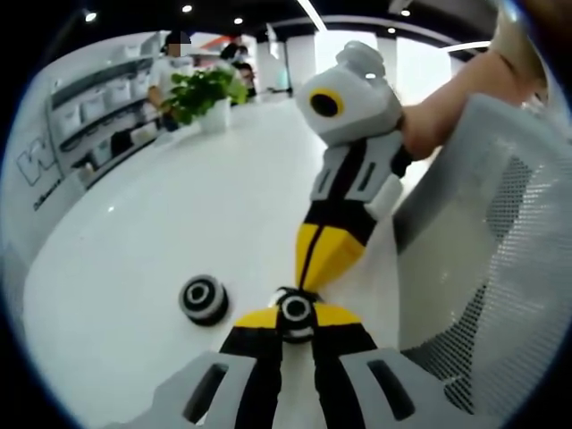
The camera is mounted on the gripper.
Measured from the camera, the wheel at (x=295, y=311) is 4.8 inches away.
The depth of the point at (x=288, y=307) is 4.8 inches.
Looking through the camera, the point at (x=364, y=373) is about 1.8 inches away.
Along the camera's viewing axis, the point at (x=230, y=198) is 10.7 inches out.
In the comparison between the point at (x=327, y=167) and the point at (x=206, y=153), the closer to the camera is the point at (x=327, y=167).
